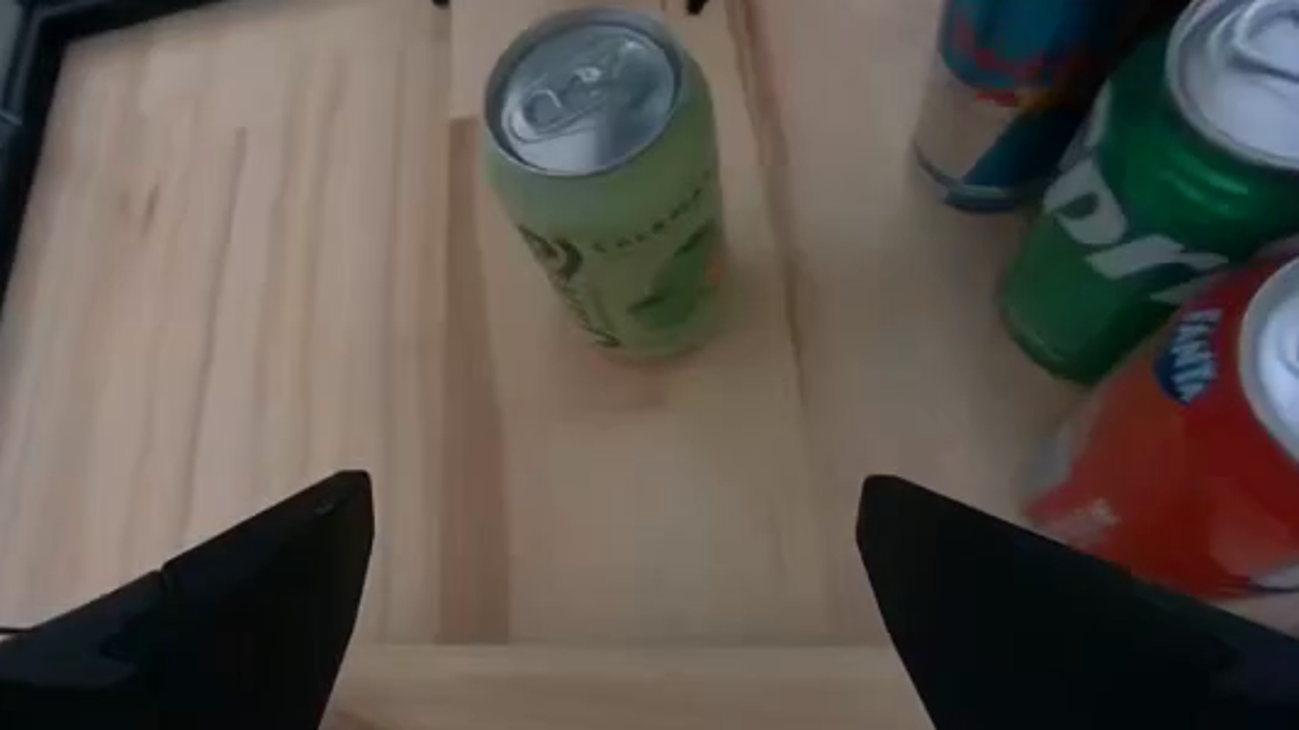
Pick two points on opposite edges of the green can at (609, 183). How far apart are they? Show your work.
True size ~ 6.1 cm
Opposite edges: (496, 189), (717, 178)
Size in the image = sqrt((717 - 496)**2 + (189 - 178)**2) = 221 px
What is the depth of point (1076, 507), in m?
0.213
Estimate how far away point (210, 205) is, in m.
0.392
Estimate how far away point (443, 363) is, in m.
0.326
